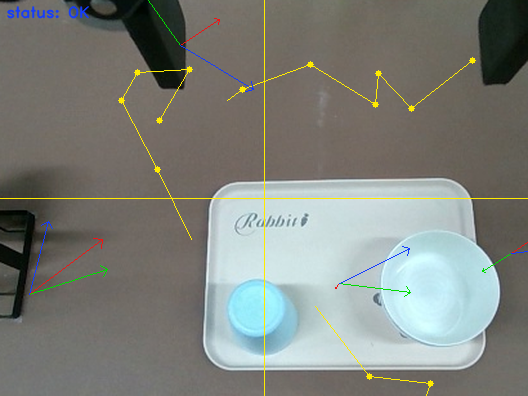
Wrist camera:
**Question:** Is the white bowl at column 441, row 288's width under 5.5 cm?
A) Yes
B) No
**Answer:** B) No

